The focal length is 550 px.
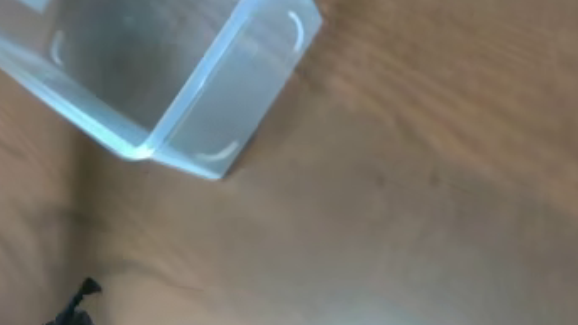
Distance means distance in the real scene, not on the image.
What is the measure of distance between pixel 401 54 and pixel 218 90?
13.9 centimetres

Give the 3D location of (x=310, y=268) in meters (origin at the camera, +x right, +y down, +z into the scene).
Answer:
(0.017, 0.075, 0.391)

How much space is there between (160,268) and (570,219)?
0.31 metres

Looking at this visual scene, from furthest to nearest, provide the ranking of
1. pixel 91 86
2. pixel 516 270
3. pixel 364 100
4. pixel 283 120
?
pixel 91 86 > pixel 283 120 > pixel 364 100 > pixel 516 270

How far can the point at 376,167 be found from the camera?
15.35 inches

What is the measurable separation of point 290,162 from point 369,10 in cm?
13.7

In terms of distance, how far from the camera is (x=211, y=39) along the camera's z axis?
1.641ft

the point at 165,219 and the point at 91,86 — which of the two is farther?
the point at 91,86

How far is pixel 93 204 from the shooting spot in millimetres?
506

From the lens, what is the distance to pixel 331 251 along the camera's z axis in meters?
0.39

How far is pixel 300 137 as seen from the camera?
427 millimetres

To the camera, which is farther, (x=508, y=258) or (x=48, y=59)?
(x=48, y=59)

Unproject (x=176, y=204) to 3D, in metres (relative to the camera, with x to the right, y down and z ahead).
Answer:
(-0.090, 0.034, 0.463)

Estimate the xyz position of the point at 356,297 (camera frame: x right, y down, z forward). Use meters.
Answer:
(0.046, 0.091, 0.369)

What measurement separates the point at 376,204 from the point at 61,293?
28.6cm

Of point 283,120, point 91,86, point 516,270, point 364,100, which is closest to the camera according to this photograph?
point 516,270

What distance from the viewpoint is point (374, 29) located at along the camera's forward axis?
425mm

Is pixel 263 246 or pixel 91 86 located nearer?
pixel 263 246

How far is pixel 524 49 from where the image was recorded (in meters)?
0.36

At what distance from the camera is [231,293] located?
41.5 cm

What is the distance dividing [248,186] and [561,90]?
9.47 inches

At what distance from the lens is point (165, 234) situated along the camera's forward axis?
18.04 inches

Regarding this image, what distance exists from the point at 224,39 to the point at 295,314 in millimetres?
192
